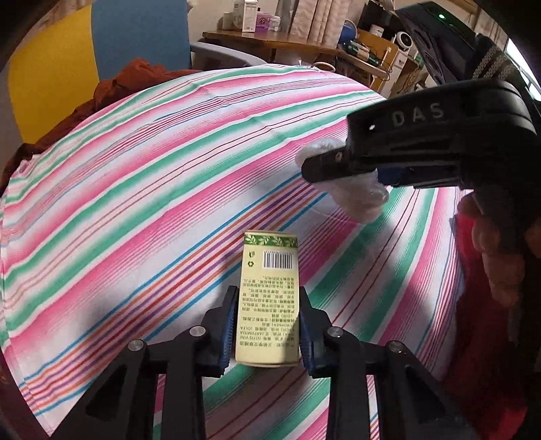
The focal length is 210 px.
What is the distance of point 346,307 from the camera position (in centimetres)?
13.4

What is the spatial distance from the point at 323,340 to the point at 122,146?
26.3cm

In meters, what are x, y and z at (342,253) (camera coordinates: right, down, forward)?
(0.060, 0.013, 0.155)

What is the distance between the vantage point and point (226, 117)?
0.740 feet

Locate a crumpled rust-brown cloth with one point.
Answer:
[135, 74]

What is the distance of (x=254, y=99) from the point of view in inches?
10.19

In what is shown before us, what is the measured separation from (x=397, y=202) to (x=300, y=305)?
0.178 m

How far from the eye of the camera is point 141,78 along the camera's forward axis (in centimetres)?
23.4

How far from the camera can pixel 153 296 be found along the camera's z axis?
120mm

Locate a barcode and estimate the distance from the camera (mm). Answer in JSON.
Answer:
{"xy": [278, 260], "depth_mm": 107}

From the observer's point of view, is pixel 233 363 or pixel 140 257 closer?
pixel 233 363

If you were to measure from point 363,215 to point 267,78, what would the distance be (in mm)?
339

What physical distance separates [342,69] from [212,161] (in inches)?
64.52

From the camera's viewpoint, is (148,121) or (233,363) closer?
(233,363)

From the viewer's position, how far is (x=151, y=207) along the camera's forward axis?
15.2 cm

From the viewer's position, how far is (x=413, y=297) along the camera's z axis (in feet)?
0.466

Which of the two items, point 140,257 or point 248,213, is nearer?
point 140,257

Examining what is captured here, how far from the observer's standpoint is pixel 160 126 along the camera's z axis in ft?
0.675

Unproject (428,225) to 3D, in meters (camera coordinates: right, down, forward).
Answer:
(0.190, -0.012, 0.187)
